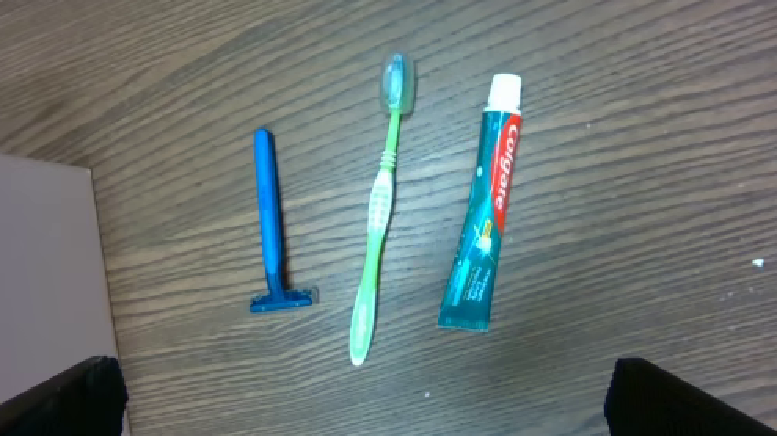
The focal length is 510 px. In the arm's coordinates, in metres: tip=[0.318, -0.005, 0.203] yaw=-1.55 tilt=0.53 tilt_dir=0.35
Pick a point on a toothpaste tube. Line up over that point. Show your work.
Toothpaste tube: pixel (465, 311)
Spot straight below the gripper: (425, 284)
Error right in the image ≈ 0.023 m
Error up in the image ≈ -0.013 m
Image right, in the arm's axes = (cos(yaw), sin(yaw)) = (cos(-1.55), sin(-1.55)) = (0.021, -1.000)
Image up, in the arm's axes = (-sin(yaw), cos(yaw)) = (1.000, 0.021)
Move = error right × image right + error up × image up = 0.023 × (0.021, -1.000) + (-0.013) × (1.000, 0.021) = (-0.013, -0.023) m
Goal = tip + move = (0.318, -0.005) + (-0.013, -0.023) = (0.305, -0.028) m
Distance to move = √((-0.013)² + (-0.023)²) = 0.026 m
Lined up before moving (within 0.02 m)? 0.026 ≥ 0.02, so no
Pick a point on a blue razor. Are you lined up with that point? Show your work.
Blue razor: pixel (284, 298)
Spot straight below the gripper: (425, 284)
Error right in the image ≈ -0.085 m
Error up in the image ≈ -0.010 m
Image right, in the arm's axes = (cos(yaw), sin(yaw)) = (cos(-1.55), sin(-1.55)) = (0.021, -1.000)
Image up, in the arm's axes = (-sin(yaw), cos(yaw)) = (1.000, 0.021)
Move = error right × image right + error up × image up = -0.085 × (0.021, -1.000) + (-0.010) × (1.000, 0.021) = (-0.012, 0.085) m
Goal = tip + move = (0.318, -0.005) + (-0.012, 0.085) = (0.306, 0.080) m
Distance to move = √((-0.012)² + 0.085²) = 0.086 m
Lined up (within 0.02 m)? 0.086 ≥ 0.02, so no
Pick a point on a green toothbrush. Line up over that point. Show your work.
Green toothbrush: pixel (399, 69)
Spot straight below the gripper: (425, 284)
Error right in the image ≈ -0.014 m
Error up in the image ≈ 0.127 m
Image right, in the arm's axes = (cos(yaw), sin(yaw)) = (cos(-1.55), sin(-1.55)) = (0.021, -1.000)
Image up, in the arm's axes = (-sin(yaw), cos(yaw)) = (1.000, 0.021)
Move = error right × image right + error up × image up = -0.014 × (0.021, -1.000) + 0.127 × (1.000, 0.021) = (0.127, 0.017) m
Goal = tip + move = (0.318, -0.005) + (0.127, 0.017) = (0.445, 0.012) m
Distance to move = √(0.127² + 0.017²) = 0.128 m
Lined up before moving (within 0.02 m)? 0.128 ≥ 0.02, so no
